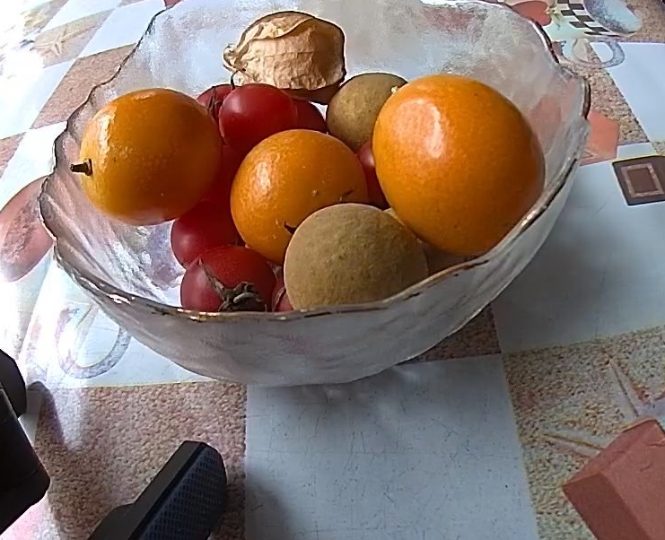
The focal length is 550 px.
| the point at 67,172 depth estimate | 4.8 inches |
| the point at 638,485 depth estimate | 3.8 inches |
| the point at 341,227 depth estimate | 3.9 inches |
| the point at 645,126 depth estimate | 6.2 inches |
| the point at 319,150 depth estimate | 4.8 inches |
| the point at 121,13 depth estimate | 11.9 inches |
